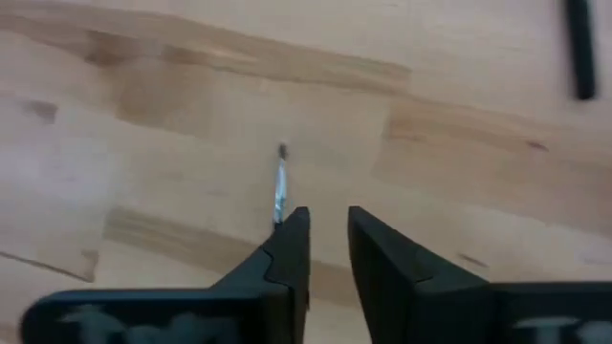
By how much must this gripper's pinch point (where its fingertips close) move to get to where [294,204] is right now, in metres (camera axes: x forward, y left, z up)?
(0.046, 0.016, 0.001)

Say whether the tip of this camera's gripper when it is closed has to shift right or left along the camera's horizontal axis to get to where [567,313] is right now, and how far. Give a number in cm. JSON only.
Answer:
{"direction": "right", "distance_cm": 1.9}

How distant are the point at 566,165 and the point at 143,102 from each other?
20.9 cm

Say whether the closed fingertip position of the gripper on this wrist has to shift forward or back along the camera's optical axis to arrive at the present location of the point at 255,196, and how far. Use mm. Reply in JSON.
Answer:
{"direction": "forward", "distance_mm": 48}

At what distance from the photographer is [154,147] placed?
0.537 feet

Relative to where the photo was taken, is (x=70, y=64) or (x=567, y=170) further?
(x=70, y=64)

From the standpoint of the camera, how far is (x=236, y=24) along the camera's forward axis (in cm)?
16.1

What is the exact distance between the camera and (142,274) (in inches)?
6.41

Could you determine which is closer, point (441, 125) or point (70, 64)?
point (441, 125)

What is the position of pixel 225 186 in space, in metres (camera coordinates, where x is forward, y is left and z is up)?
(0.159, 0.040, -0.009)

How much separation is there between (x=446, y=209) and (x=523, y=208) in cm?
3.5

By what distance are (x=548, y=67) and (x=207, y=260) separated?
0.619ft

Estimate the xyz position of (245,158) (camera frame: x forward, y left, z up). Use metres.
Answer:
(0.158, 0.030, 0.006)

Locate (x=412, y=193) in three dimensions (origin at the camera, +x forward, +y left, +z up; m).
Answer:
(0.148, -0.052, -0.011)

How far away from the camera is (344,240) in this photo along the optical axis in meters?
0.151

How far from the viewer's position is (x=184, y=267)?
0.526ft

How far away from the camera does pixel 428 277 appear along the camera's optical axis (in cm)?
6.1

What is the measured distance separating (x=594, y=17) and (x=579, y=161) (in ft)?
0.217

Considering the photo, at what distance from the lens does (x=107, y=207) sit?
16.6 centimetres

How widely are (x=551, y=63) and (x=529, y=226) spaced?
7.6cm

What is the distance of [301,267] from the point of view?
7.6 cm

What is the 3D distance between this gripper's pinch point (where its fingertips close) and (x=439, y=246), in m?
0.067

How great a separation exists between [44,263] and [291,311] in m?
0.180

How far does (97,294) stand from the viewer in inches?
1.37

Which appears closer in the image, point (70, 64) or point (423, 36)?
point (423, 36)
